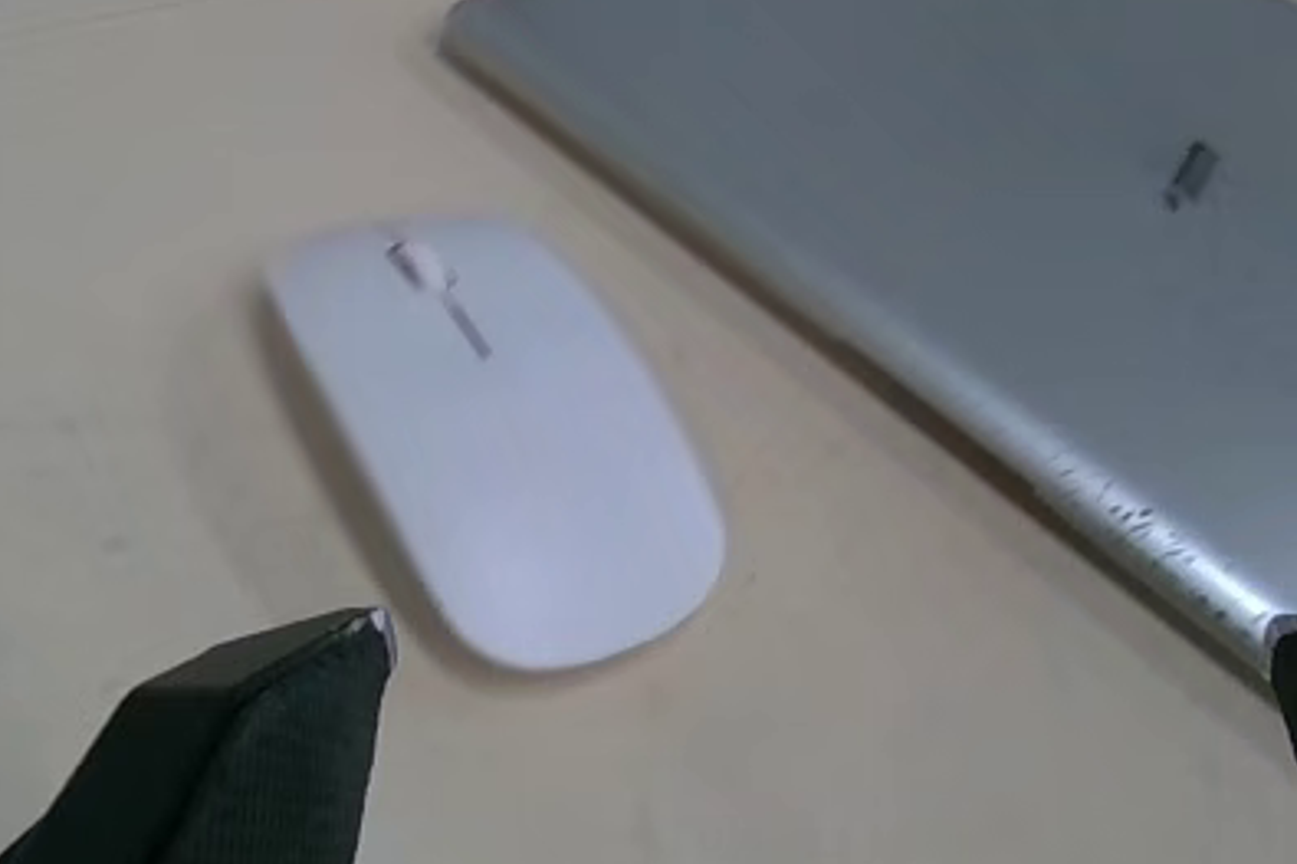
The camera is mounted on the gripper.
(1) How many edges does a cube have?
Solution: Twelve edges
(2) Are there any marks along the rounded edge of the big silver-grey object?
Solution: Yes, there are small dark specks and scuffs along part of its shiny edge.
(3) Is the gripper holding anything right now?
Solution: No, it doesn't appear to be holding anything.
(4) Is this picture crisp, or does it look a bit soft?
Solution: It looks rather soft and blurry, with little fine detail.
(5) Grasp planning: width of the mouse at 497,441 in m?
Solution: The mouse at 497,441: about 0.052 m.
